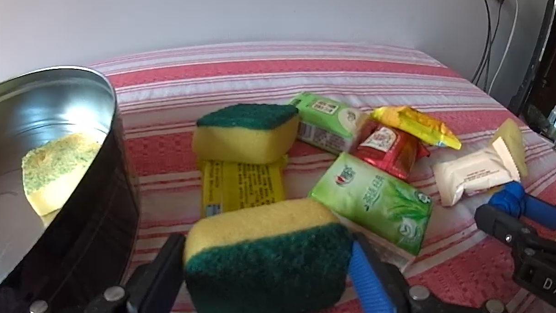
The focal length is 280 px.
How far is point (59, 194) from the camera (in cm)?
14.4
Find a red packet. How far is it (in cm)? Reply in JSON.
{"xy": [392, 151], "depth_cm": 18.9}
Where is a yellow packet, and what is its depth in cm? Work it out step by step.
Position in the image: (232, 186)
Opposite edges: (202, 189), (283, 184)
Size in pixels = sqrt((283 - 202)^2 + (189 - 184)^2) = 81 px
Actual size: about 4.7 cm
Depth = focal length * actual size / size in pixels = 280 * 4.7 / 81 = 16.2 cm
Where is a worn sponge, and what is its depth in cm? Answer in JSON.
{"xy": [268, 265], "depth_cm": 9.3}
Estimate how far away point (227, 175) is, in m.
0.167
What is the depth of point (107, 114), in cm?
18.1
